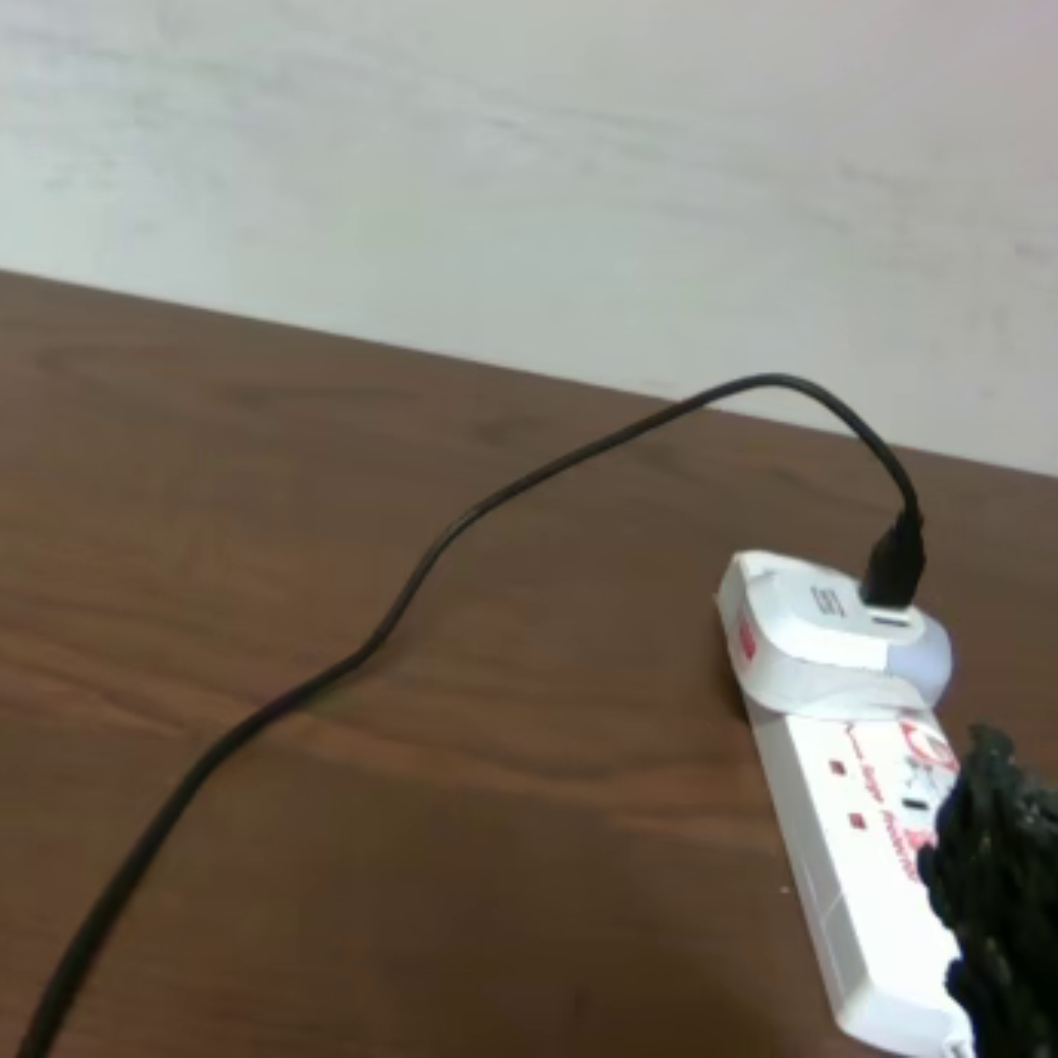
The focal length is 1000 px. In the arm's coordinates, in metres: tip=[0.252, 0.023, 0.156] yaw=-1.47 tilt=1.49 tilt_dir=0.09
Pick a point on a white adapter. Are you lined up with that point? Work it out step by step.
White adapter: pixel (839, 662)
Where the gripper would land if it went straight down: below the picture
Gap right in the picture: about 0.155 m
Gap up in the picture: about 0.196 m
Picture right, in the arm's axes = (cos(yaw), sin(yaw)) = (cos(-1.47), sin(-1.47)) = (0.101, -0.995)
Picture up, in the arm's axes = (-sin(yaw), cos(yaw)) = (0.995, 0.101)
Move = gap right * picture right + gap up * picture up = 0.155 * (0.101, -0.995) + 0.196 * (0.995, 0.101) = (0.211, -0.134) m
Goal = tip + move = (0.252, 0.023) + (0.211, -0.134) = (0.463, -0.111) m
Distance to move = sqrt(0.211^2 + (-0.134)^2) = 0.250 m
Lined up (within 0.02 m)? 0.250 >= 0.02, so no
